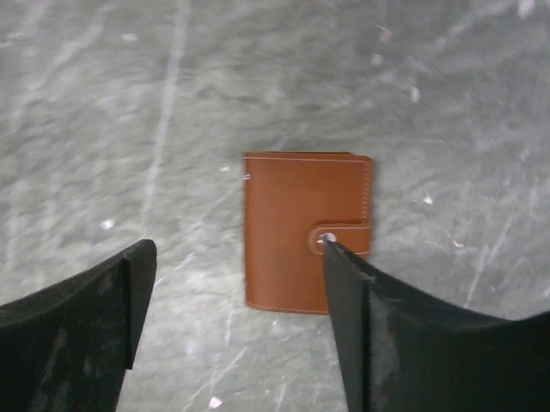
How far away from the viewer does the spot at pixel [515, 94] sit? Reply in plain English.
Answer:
The depth of the spot at pixel [515, 94] is 232 millimetres.
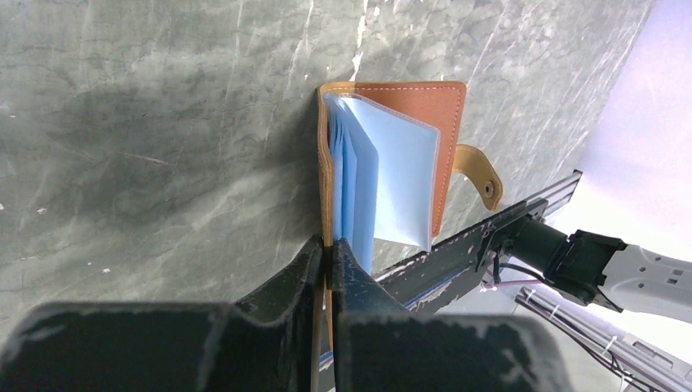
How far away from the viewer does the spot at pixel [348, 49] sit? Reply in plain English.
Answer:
The depth of the spot at pixel [348, 49] is 179 millimetres.
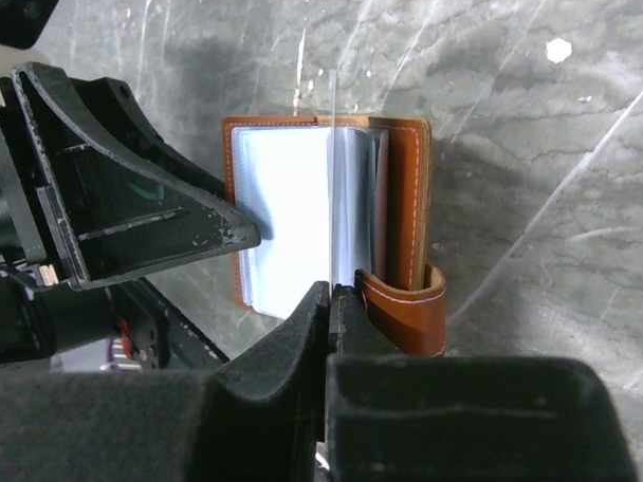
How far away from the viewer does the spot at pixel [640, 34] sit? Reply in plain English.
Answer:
The depth of the spot at pixel [640, 34] is 117 millimetres.
